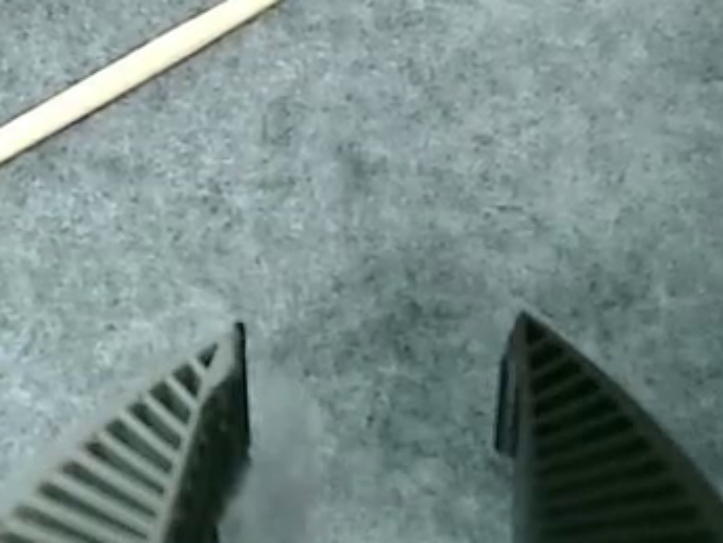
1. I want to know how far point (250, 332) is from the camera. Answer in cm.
16.2 cm.
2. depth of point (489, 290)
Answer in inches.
6.3 in.
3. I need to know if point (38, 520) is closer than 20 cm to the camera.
Yes.
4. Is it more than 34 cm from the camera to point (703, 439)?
No.
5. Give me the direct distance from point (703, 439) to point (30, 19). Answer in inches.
5.3 in.
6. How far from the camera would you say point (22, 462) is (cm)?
16.3 cm.
